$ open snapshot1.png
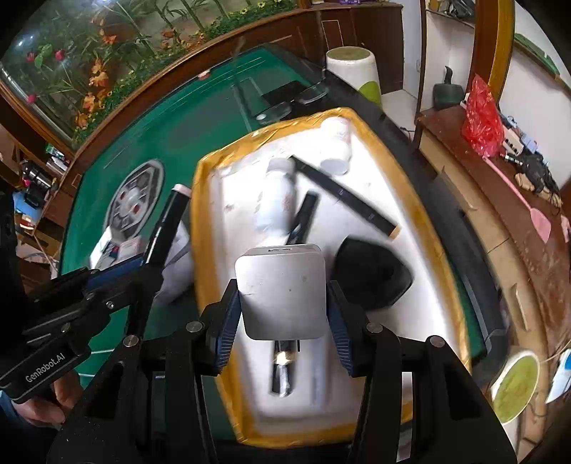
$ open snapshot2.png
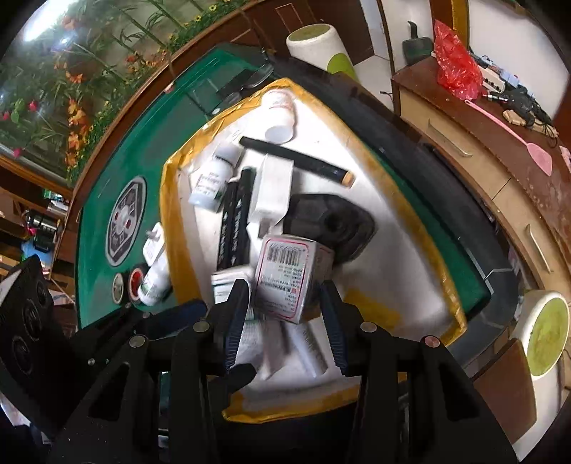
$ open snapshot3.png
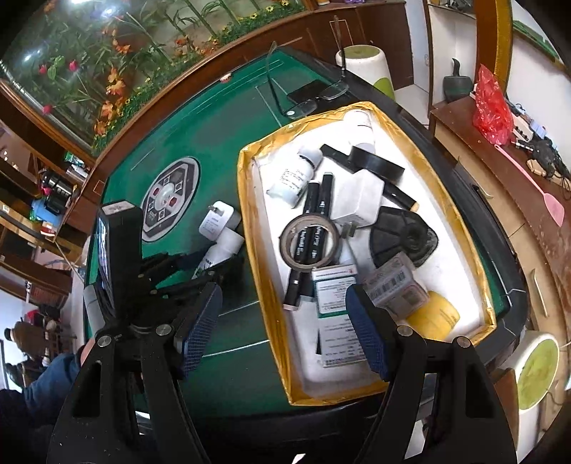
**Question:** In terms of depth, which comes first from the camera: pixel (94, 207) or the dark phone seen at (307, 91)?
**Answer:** I'd say the dark phone seen at (307, 91).

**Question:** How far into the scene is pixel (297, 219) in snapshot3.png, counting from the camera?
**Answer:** I'd say 0.21 meters.

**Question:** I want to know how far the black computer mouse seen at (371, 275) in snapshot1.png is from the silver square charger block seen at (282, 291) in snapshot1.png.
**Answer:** Roughly 0.09 meters in a straight line.

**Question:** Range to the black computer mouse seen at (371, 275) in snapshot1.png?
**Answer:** Roughly 0.16 meters from the viewpoint.

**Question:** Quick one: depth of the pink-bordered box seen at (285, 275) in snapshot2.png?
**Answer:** The camera is 0.12 meters from the pink-bordered box seen at (285, 275) in snapshot2.png.

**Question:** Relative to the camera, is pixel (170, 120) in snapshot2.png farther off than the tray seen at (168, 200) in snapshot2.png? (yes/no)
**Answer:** Yes.

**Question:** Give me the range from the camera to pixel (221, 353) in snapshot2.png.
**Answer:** 0.07 meters from the camera.

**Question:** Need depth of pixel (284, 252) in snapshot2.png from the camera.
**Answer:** Maybe 0.12 meters.

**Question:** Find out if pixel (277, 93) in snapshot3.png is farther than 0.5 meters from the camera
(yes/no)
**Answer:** No.

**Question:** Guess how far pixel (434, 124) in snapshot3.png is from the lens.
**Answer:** Somewhere near 0.71 meters.

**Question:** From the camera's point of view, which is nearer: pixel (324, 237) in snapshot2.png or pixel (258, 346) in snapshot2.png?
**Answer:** Closer: pixel (258, 346) in snapshot2.png

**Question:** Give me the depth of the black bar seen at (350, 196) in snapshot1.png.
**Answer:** It's 0.20 meters away.

